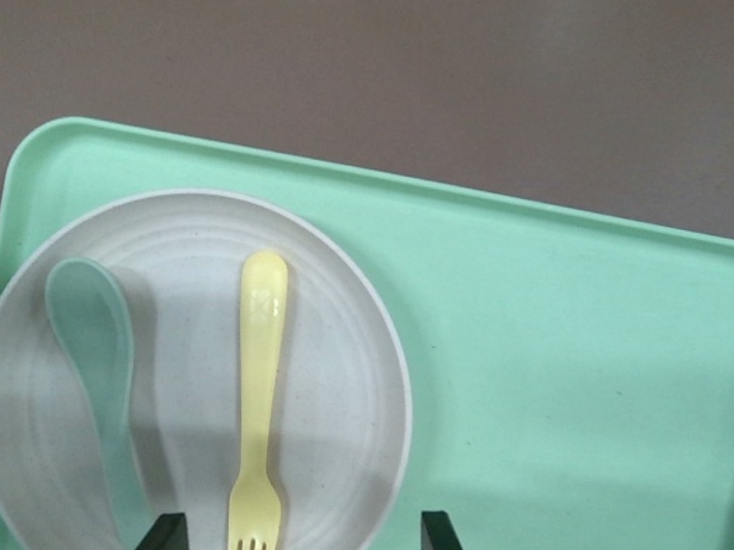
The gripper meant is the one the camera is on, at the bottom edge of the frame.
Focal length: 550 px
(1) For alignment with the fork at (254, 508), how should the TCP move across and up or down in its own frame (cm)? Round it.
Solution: 3 cm left, then 3 cm down
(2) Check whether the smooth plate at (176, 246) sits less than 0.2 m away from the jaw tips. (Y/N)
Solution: Y
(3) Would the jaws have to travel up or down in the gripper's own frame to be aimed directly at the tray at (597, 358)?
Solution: Up
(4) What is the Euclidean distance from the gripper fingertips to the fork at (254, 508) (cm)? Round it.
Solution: Approx. 10 cm
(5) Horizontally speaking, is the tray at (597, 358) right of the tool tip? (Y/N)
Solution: Y
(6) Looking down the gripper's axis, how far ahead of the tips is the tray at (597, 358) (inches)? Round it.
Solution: Approx. 4 in
